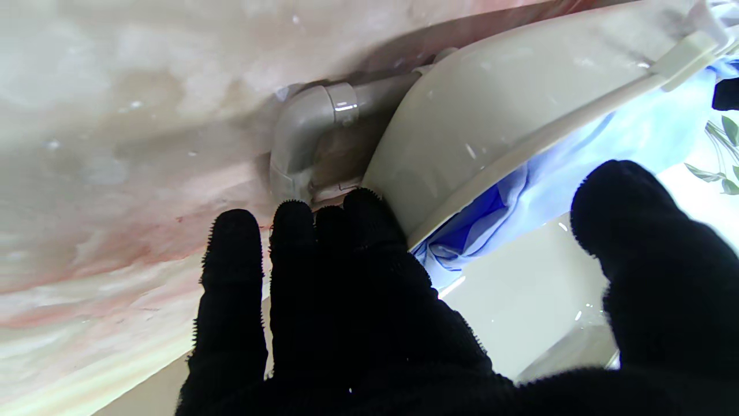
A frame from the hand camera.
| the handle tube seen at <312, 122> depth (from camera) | 5.0 inches |
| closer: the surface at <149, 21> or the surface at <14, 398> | The surface at <149, 21> |
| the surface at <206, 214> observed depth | 6.5 inches |
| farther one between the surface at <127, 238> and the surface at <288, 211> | The surface at <127, 238> |
